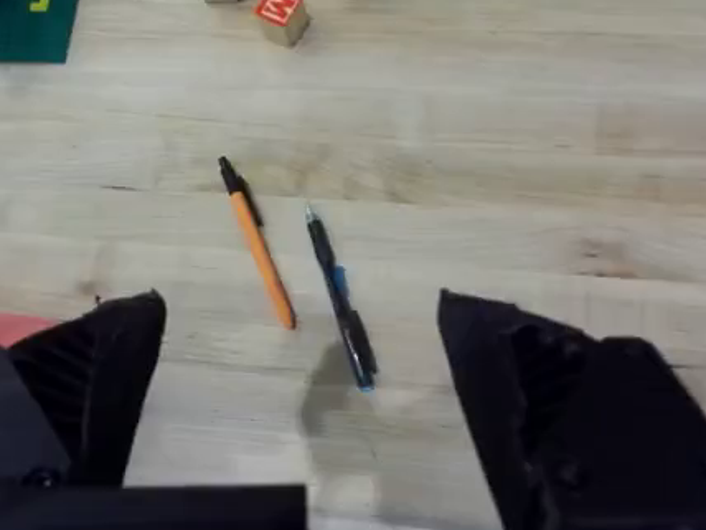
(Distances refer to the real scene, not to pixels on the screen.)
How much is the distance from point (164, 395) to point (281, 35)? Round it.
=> I'd say 30 centimeters.
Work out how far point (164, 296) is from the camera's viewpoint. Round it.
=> Close to 45 centimeters.
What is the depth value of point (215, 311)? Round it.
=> It's roughly 45 centimeters from the lens.
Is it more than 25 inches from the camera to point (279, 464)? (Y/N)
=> N
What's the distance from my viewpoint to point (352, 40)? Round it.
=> Maybe 49 centimeters.
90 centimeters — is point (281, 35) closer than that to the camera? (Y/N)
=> Y
